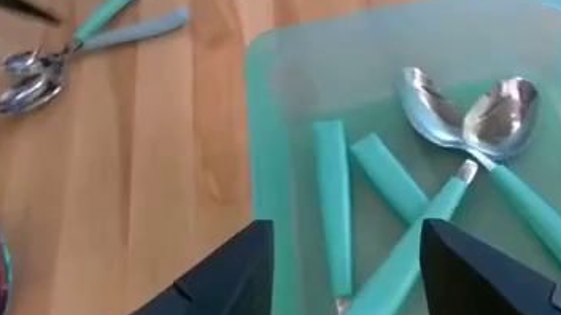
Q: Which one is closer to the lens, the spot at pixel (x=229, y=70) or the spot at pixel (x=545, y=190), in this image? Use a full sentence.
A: From the camera's viewpoint, the closer of the spot at pixel (x=229, y=70) and the spot at pixel (x=545, y=190) is the spot at pixel (x=545, y=190).
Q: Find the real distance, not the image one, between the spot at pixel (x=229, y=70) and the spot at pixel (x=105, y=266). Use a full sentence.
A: As the crow flies, the spot at pixel (x=229, y=70) to the spot at pixel (x=105, y=266) is 16.1 cm.
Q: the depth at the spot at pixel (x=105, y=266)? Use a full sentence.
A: The camera sees the spot at pixel (x=105, y=266) at a depth of 31.4 cm.
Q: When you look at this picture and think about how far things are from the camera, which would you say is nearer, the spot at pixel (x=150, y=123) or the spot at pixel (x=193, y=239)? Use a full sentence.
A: When the spot at pixel (x=150, y=123) and the spot at pixel (x=193, y=239) are compared by distance to the camera, the closer is the spot at pixel (x=193, y=239).
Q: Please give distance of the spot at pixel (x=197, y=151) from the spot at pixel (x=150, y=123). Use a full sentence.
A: In the real scene, the spot at pixel (x=197, y=151) and the spot at pixel (x=150, y=123) are separated by 4.9 cm, point to point.
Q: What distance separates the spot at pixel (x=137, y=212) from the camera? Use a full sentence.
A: Looking through the camera, the spot at pixel (x=137, y=212) is about 33.2 cm away.
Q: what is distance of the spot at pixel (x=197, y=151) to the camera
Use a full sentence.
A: From the look of it, the spot at pixel (x=197, y=151) is 34.9 cm from the camera.
